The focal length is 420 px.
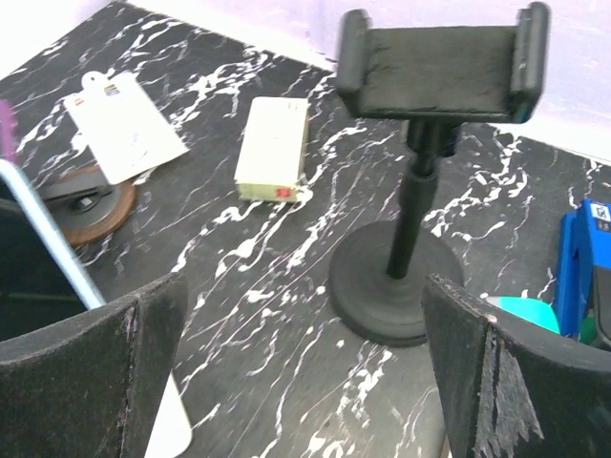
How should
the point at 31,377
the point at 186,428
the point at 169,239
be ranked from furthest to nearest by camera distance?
the point at 169,239 → the point at 186,428 → the point at 31,377

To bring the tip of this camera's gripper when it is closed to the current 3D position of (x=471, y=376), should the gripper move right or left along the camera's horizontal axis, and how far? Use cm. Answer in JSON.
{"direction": "right", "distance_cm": 4.2}

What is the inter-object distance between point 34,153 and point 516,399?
1.733ft

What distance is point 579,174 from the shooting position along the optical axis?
15.57 inches

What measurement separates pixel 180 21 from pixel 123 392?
1.971 feet

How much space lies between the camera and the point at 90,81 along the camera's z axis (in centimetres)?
52.3

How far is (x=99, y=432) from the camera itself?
3.61 inches

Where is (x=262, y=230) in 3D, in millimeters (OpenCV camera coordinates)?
(-40, 1, 388)

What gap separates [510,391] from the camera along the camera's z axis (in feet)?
0.257

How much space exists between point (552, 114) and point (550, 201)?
10.0 cm

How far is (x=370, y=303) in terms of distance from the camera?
1.061 feet

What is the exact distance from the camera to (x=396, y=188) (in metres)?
0.403

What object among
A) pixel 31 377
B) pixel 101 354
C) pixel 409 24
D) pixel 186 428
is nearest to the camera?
pixel 31 377

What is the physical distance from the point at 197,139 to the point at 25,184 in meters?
0.248

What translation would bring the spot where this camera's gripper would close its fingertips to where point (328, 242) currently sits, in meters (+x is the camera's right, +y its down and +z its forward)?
(0.023, -0.007, 0.227)

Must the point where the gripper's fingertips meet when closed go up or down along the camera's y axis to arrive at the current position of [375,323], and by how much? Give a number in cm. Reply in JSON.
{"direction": "down", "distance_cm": 5.4}

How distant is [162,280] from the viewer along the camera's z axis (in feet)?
0.441

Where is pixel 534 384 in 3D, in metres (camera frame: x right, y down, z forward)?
(0.040, 0.027, 0.070)

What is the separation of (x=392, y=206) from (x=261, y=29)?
30.8 centimetres

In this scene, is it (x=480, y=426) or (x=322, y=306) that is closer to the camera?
(x=480, y=426)

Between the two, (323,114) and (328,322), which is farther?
(323,114)

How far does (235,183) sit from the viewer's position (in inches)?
16.57

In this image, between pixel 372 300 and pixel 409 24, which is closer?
pixel 372 300

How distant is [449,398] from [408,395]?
0.202 metres

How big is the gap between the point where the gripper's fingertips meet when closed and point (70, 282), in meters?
0.157

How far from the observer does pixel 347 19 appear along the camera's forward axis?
0.162m

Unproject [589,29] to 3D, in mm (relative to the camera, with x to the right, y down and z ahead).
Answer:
(243, -171, 341)
